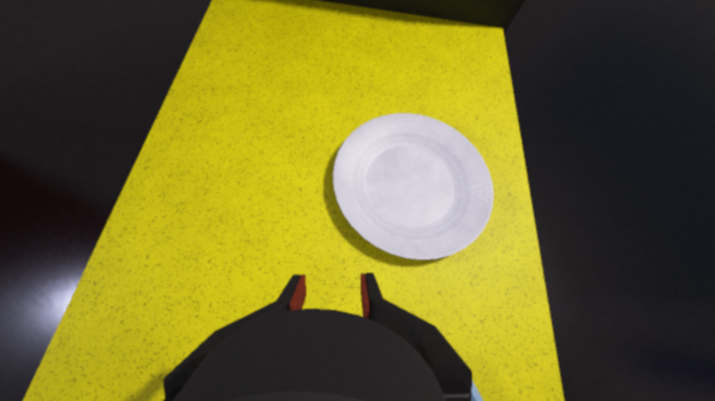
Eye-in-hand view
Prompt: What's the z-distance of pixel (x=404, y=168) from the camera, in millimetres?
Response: Close to 467mm.

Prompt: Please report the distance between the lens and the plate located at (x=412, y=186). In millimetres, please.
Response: Its depth is about 456mm.

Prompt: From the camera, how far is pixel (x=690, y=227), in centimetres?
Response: The depth is 122.6cm.

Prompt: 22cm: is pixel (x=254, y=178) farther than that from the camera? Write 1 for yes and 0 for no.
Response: 1

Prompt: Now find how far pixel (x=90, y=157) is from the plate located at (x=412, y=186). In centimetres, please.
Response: Just about 131.6cm.

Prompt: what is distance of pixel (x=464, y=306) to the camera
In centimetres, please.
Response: 39.4cm from the camera.

